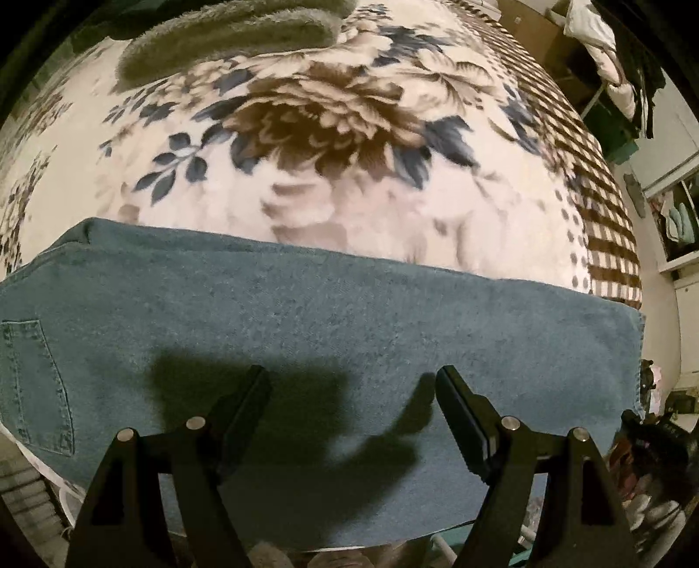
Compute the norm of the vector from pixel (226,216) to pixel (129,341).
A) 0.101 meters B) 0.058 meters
A
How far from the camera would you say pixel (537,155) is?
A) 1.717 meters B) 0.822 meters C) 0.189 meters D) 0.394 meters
C
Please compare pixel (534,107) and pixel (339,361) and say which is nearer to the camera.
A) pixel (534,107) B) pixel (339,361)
B
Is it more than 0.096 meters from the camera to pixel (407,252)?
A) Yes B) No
A
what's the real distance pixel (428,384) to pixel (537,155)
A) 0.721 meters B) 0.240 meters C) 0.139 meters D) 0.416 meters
B
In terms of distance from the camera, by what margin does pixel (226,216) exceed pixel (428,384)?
0.022 meters.
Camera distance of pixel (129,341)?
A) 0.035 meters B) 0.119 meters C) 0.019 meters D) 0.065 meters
B
